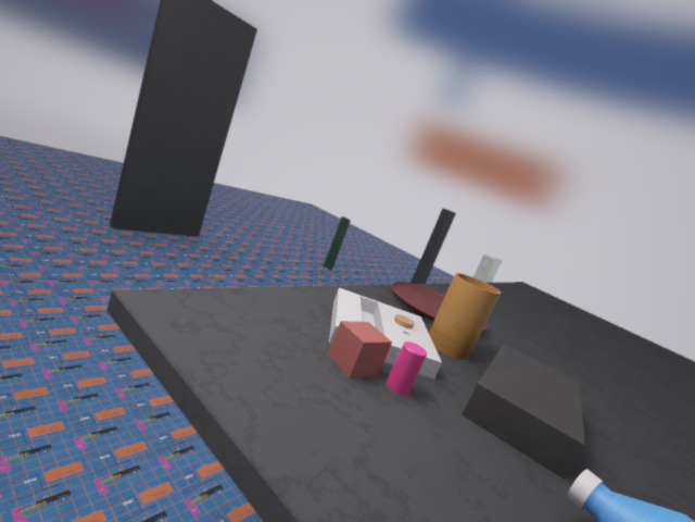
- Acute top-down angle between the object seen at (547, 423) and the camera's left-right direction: 59°
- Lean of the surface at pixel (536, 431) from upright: 0°
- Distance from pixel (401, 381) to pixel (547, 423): 157 millimeters
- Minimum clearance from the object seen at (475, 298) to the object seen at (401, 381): 164 millimeters
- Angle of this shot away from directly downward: 77°
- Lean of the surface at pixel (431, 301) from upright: 89°
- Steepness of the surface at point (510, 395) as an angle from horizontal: 1°
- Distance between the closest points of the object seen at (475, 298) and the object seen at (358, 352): 175 millimeters
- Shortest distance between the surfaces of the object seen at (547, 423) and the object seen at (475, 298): 35 millimeters
